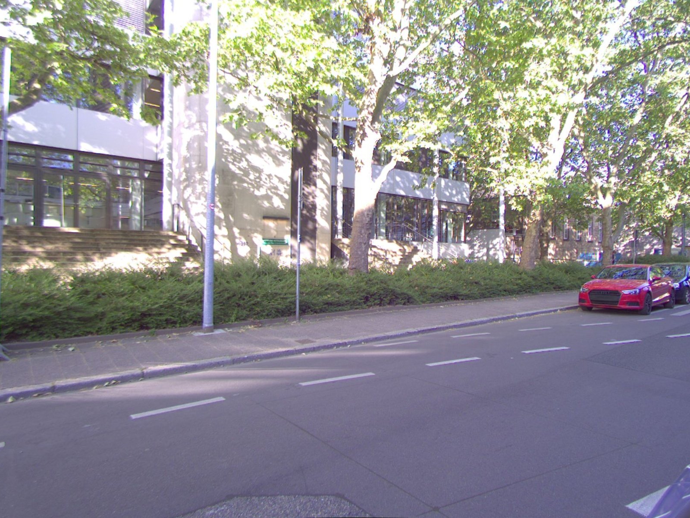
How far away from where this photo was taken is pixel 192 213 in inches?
658

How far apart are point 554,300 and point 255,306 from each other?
10.5m

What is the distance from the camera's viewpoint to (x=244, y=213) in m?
17.3

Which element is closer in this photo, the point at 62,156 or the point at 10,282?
the point at 10,282

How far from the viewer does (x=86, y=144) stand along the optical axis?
18.1m

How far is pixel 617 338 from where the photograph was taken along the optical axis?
807 centimetres

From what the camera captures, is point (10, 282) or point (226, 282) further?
point (226, 282)

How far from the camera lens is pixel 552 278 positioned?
1682 cm

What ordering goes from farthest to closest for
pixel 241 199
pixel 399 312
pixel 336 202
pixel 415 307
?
pixel 336 202 → pixel 241 199 → pixel 415 307 → pixel 399 312

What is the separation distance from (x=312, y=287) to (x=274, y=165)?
9.33 metres

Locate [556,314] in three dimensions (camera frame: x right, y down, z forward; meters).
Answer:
(5.87, 1.47, 11.71)

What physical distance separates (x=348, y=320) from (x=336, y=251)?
11803 millimetres

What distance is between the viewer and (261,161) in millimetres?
17688

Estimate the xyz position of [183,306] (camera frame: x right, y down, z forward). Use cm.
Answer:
(-305, 86, 816)

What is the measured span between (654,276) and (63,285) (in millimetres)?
14844

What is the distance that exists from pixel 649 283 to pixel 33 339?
14413 millimetres

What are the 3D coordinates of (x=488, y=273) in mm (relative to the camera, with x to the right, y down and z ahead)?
(5061, 493, 14938)

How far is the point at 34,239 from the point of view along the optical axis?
13.0 metres

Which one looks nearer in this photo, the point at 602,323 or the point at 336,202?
the point at 602,323

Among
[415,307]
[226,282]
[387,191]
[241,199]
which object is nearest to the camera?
[226,282]

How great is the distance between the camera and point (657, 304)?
14.0 meters

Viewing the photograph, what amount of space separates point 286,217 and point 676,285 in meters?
14.3

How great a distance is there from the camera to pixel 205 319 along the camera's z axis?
806 centimetres
